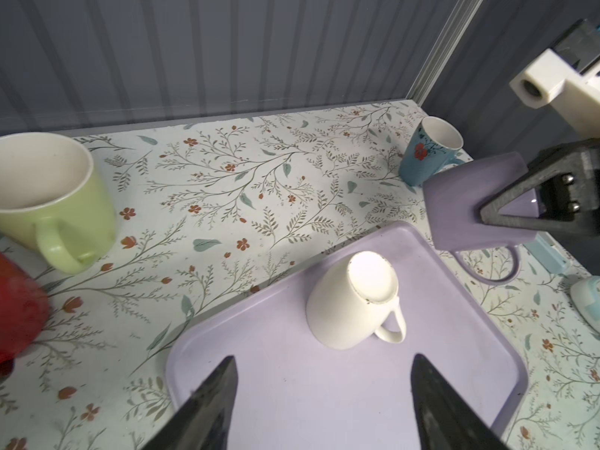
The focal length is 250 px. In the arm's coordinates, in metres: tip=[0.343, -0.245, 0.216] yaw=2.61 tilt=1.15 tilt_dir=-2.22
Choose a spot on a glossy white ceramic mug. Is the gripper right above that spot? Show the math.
Glossy white ceramic mug: pixel (354, 296)
Going straight down, the gripper lands at: (269, 413)
Offset right in the image: about 0.055 m
Offset up in the image: about 0.074 m
Image right, in the arm's axes = (cos(yaw), sin(yaw)) = (cos(2.61), sin(2.61)) = (-0.862, 0.507)
Image up, in the arm's axes = (-sin(yaw), cos(yaw)) = (-0.507, -0.862)
Move = offset right * image right + offset up * image up = 0.055 * (-0.862, 0.507) + 0.074 * (-0.507, -0.862) = (-0.085, -0.036) m
New position = tip + move = (0.343, -0.245) + (-0.085, -0.036) = (0.258, -0.281) m
Distance to move = sqrt((-0.085)^2 + (-0.036)^2) = 0.092 m
Lined up (within 0.02 m)? 0.092 >= 0.02, so no
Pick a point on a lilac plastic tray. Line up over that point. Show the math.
Lilac plastic tray: pixel (317, 397)
Going straight down, the gripper lands at: (269, 413)
Offset right in the image: about 0.047 m
Offset up in the image: about 0.013 m
Image right, in the arm's axes = (cos(yaw), sin(yaw)) = (cos(2.61), sin(2.61)) = (-0.862, 0.507)
Image up, in the arm's axes = (-sin(yaw), cos(yaw)) = (-0.507, -0.862)
Move = offset right * image right + offset up * image up = 0.047 * (-0.862, 0.507) + 0.013 * (-0.507, -0.862) = (-0.047, 0.013) m
New position = tip + move = (0.343, -0.245) + (-0.047, 0.013) = (0.296, -0.232) m
Distance to move = sqrt((-0.047)^2 + 0.013^2) = 0.049 m
Lined up before the move (within 0.02 m)? 0.049 >= 0.02, so no
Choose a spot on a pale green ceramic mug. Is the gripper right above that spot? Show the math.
Pale green ceramic mug: pixel (34, 186)
Going straight down, the gripper lands at: (269, 413)
Offset right in the image: about -0.250 m
Offset up in the image: about 0.161 m
Image right, in the arm's axes = (cos(yaw), sin(yaw)) = (cos(2.61), sin(2.61)) = (-0.862, 0.507)
Image up, in the arm's axes = (-sin(yaw), cos(yaw)) = (-0.507, -0.862)
Move = offset right * image right + offset up * image up = -0.250 * (-0.862, 0.507) + 0.161 * (-0.507, -0.862) = (0.134, -0.266) m
New position = tip + move = (0.343, -0.245) + (0.134, -0.266) = (0.477, -0.511) m
Distance to move = sqrt(0.134^2 + (-0.266)^2) = 0.298 m
Lined up (within 0.02 m)? 0.298 >= 0.02, so no
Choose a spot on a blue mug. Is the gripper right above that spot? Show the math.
Blue mug: pixel (434, 147)
Going straight down, the gripper lands at: (269, 413)
Offset right in the image: about 0.223 m
Offset up in the image: about 0.340 m
Image right, in the arm's axes = (cos(yaw), sin(yaw)) = (cos(2.61), sin(2.61)) = (-0.862, 0.507)
Image up, in the arm's axes = (-sin(yaw), cos(yaw)) = (-0.507, -0.862)
Move = offset right * image right + offset up * image up = 0.223 * (-0.862, 0.507) + 0.340 * (-0.507, -0.862) = (-0.365, -0.180) m
New position = tip + move = (0.343, -0.245) + (-0.365, -0.180) = (-0.022, -0.425) m
Distance to move = sqrt((-0.365)^2 + (-0.180)^2) = 0.407 m
Lined up (within 0.02 m)? 0.407 >= 0.02, so no
